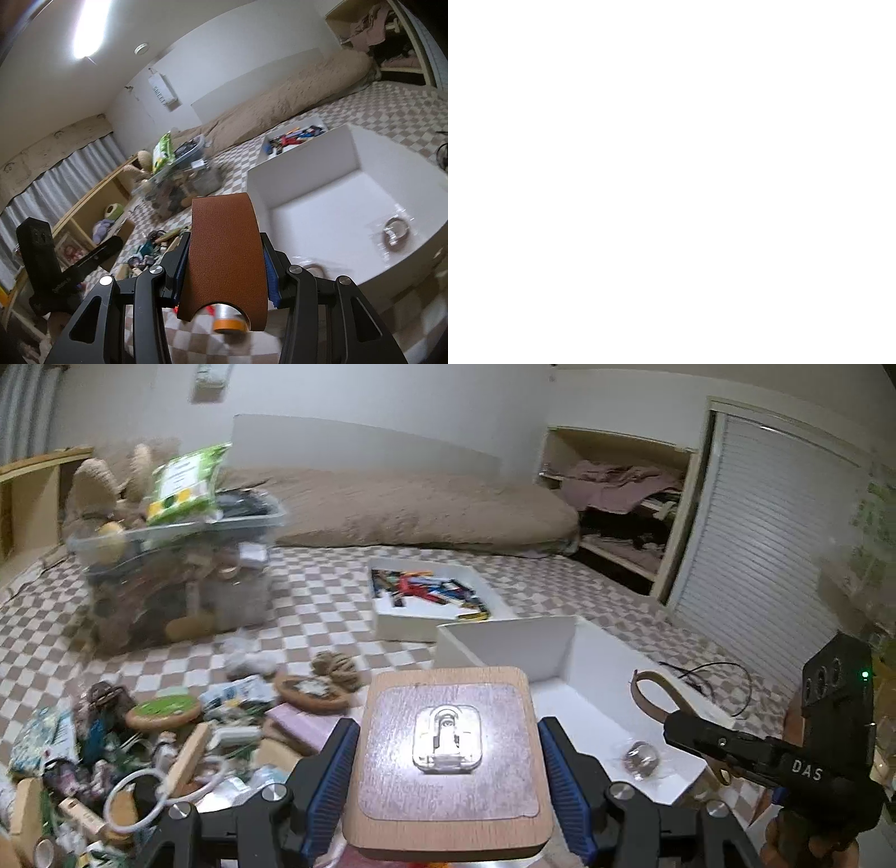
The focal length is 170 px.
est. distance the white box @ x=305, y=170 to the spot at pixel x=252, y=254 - 0.310m
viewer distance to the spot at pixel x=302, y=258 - 0.248m
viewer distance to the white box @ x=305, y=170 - 0.347m
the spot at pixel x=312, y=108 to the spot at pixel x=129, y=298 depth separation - 0.763m
